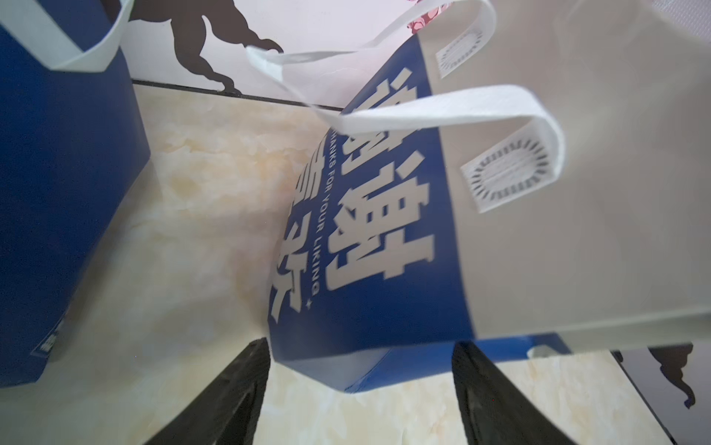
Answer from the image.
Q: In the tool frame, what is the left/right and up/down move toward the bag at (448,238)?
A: Right by 33 millimeters, up by 39 millimeters
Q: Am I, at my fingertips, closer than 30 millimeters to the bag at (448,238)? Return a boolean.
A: False
